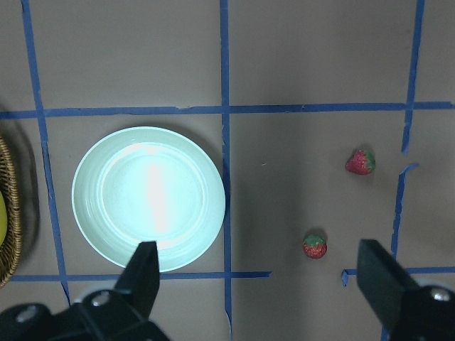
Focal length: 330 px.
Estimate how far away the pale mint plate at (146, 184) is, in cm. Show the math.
Actual span ~ 19.9 cm
Edges: (71, 189), (225, 206)
Span in the image = sqrt((225 - 71)**2 + (206 - 189)**2) = 155 px
Depth = focal length * actual span / span in the image = 330 * 19.9 / 155 = 42.4 cm
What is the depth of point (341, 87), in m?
0.424
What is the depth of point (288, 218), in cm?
46.2
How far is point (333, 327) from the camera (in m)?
0.502
